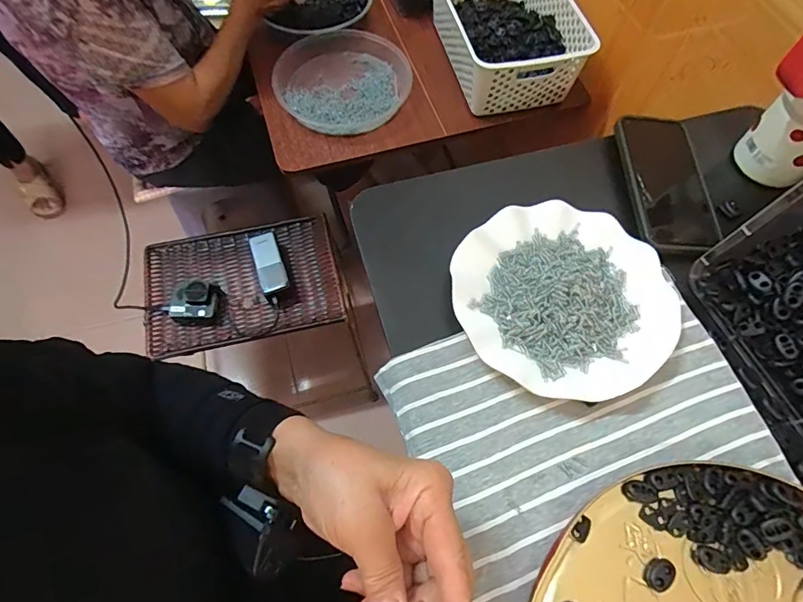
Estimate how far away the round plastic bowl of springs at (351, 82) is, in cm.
79.8
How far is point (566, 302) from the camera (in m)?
0.380
